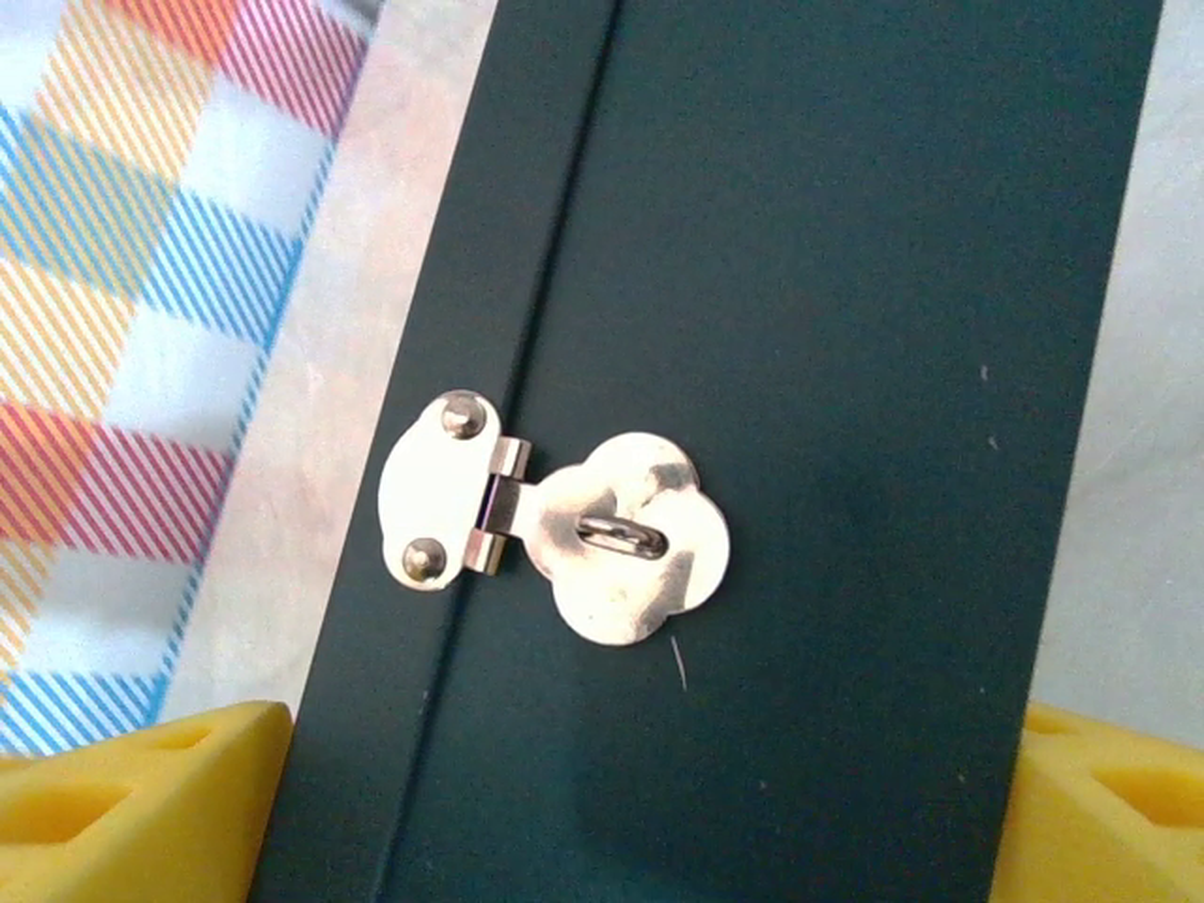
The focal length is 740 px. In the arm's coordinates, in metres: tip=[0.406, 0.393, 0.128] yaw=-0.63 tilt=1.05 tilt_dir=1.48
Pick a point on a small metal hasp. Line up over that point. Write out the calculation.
Small metal hasp: at (625, 535)
Where the gripper would land: (605, 732)
Gap right in the image ≈ 0.015 m
Gap up in the image ≈ 0.021 m
Image right, in the arm's axes = (cos(yaw), sin(yaw)) = (cos(-0.63), sin(-0.63)) = (0.808, -0.589)
Image up, in the arm's axes = (-sin(yaw), cos(yaw)) = (0.589, 0.808)
Move = gap right × image right + gap up × image up = 0.015 × (0.808, -0.589) + 0.021 × (0.589, 0.808) = (0.024, 0.008) m
Goal = tip + move = (0.406, 0.393) + (0.024, 0.008) = (0.430, 0.401) m
Length of the move = √(0.024² + 0.008²) = 0.025 m
Lined up already (within 0.02 m)? 0.025 ≥ 0.02, so no
